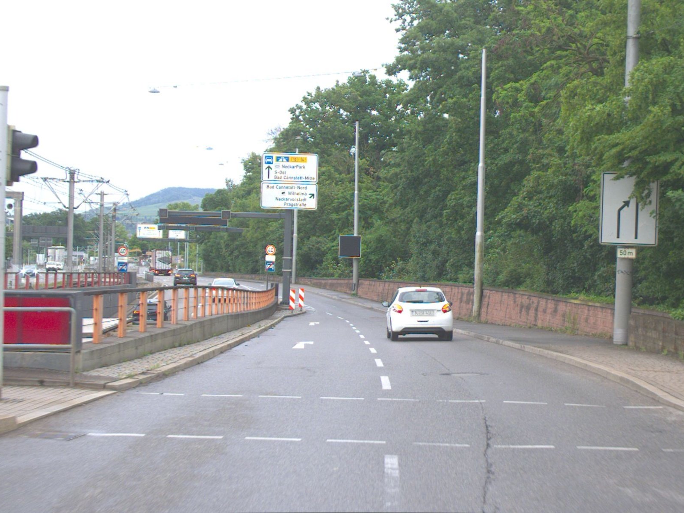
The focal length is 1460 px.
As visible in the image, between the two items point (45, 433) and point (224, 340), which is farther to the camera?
point (224, 340)

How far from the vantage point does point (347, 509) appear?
9.11 meters

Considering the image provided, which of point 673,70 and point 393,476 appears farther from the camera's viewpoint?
point 673,70

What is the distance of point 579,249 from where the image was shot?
152 ft

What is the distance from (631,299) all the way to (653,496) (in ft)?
110

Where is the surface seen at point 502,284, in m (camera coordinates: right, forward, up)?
(7.48, 68.41, -1.32)

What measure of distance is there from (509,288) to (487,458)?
5280cm

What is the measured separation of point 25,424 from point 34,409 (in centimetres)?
192

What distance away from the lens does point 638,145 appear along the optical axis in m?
31.1

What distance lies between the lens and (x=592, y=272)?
154 ft

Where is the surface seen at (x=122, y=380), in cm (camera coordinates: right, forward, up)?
(-309, 2064, -173)

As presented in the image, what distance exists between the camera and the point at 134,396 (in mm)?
17773

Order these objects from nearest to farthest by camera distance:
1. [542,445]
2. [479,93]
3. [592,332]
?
[542,445] < [592,332] < [479,93]

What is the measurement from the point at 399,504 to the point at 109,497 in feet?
6.05

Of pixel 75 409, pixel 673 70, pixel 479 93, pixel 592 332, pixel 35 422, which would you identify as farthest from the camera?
pixel 479 93

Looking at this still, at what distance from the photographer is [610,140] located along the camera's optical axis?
30353mm

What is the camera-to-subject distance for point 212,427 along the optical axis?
14.5 meters

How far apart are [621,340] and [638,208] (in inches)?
254

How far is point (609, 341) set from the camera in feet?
129

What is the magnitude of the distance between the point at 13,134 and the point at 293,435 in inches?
169

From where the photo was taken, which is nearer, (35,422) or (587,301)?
(35,422)

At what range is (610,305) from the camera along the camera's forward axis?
147 ft

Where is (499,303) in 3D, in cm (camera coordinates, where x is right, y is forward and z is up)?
(710, 6629, -213)
